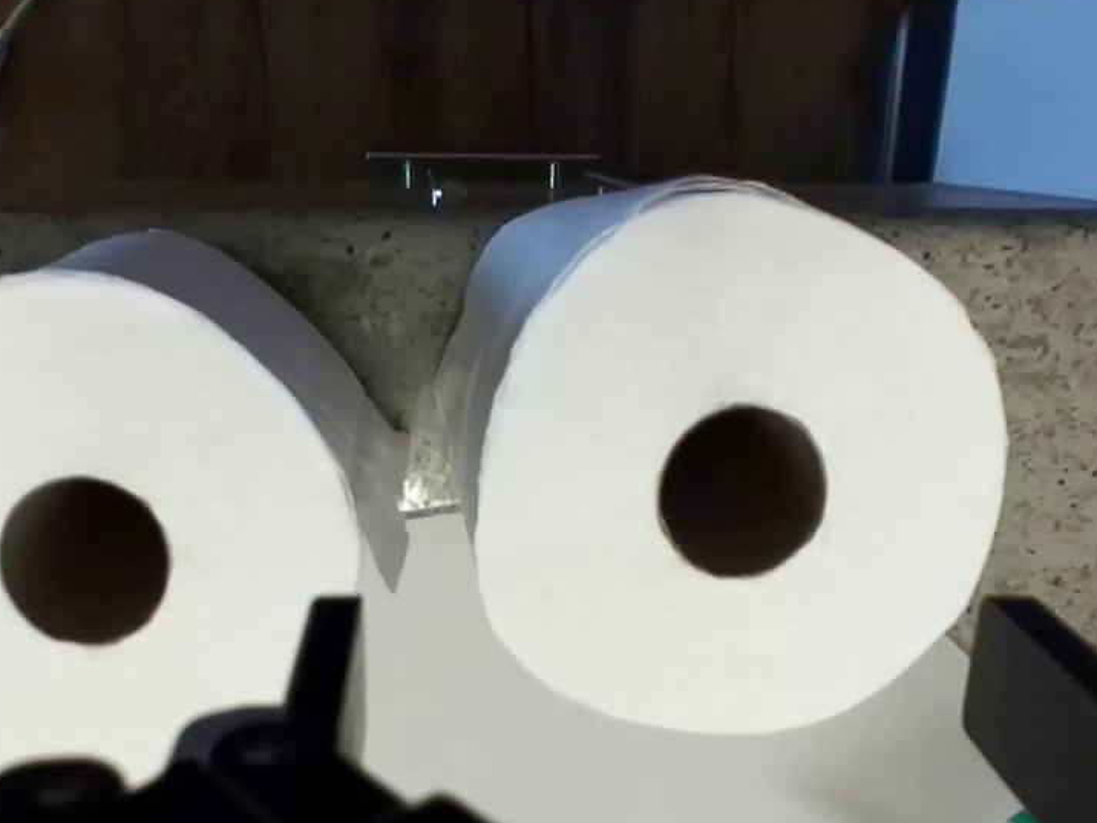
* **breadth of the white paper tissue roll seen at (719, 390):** 0.128 m.
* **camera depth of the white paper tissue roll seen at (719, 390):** 0.260 m.
